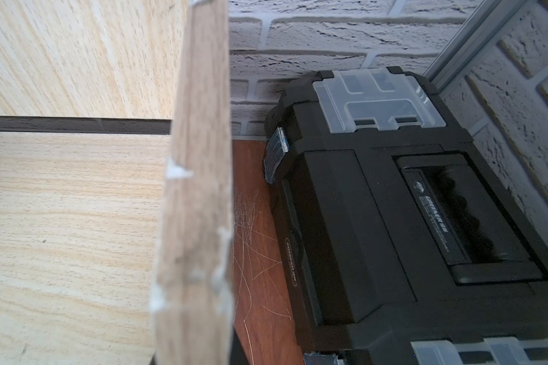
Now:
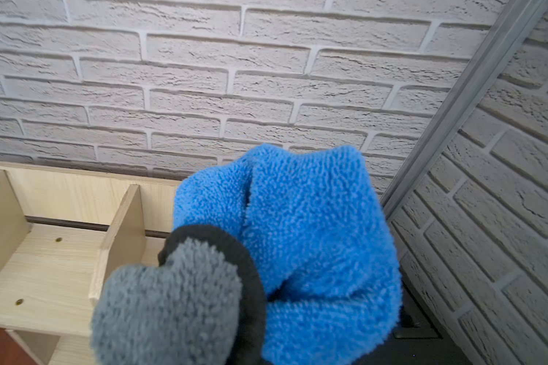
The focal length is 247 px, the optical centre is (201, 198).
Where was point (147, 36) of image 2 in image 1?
out of view
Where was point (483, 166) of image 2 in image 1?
out of view
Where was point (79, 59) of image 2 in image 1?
out of view
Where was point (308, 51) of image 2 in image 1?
out of view
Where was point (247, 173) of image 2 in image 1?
moved
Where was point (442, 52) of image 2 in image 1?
out of view
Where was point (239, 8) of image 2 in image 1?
out of view
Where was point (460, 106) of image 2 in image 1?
out of view
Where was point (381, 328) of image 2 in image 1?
moved
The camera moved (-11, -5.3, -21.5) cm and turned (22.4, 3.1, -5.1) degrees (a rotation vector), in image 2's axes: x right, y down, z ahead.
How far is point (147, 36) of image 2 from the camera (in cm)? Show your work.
Match in image 1: out of view, so can't triangulate
Depth by eye: about 46.0 cm
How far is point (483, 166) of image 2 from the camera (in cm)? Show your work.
Match in image 1: out of view, so can't triangulate
Depth by eye: about 42.2 cm
